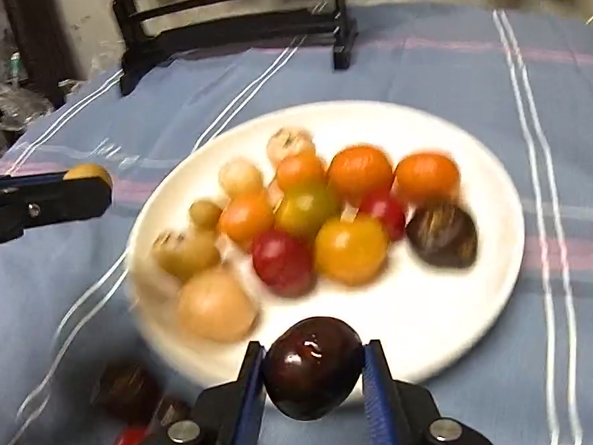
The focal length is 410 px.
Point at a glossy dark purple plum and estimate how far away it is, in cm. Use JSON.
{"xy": [313, 376], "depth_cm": 10.5}
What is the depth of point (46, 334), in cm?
25.4
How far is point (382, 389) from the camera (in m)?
0.091
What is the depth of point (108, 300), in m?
0.274
